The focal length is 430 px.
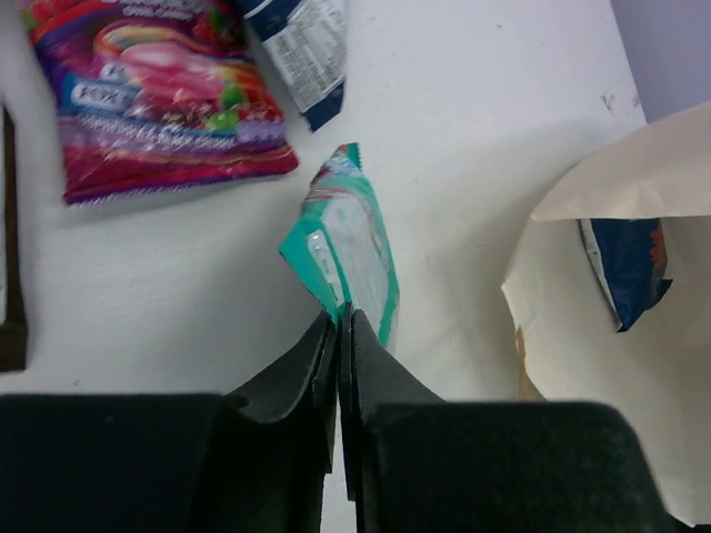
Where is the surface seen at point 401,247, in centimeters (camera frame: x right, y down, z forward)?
(3.0, -1.8, 33.4)

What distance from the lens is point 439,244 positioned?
1.163 feet

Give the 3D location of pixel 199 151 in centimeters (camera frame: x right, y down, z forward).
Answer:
(-9.0, -6.5, 23.7)

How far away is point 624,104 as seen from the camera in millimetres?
583

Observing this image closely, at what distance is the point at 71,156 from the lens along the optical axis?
21.0cm

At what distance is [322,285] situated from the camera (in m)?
0.149

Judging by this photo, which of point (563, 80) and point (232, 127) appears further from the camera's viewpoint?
point (563, 80)

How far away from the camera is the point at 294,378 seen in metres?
0.091

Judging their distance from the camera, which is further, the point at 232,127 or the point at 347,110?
the point at 347,110

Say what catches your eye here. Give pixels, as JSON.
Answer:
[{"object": "teal-green packet", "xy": [356, 250]}]

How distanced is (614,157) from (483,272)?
133mm

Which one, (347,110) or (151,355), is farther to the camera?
(347,110)

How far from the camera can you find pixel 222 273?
25.9 centimetres

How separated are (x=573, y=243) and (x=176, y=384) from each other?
0.380 metres

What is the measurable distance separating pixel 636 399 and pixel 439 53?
1.290ft

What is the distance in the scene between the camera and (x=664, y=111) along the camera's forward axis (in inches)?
24.74

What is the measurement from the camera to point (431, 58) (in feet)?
1.307

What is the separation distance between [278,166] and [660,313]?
0.470 meters
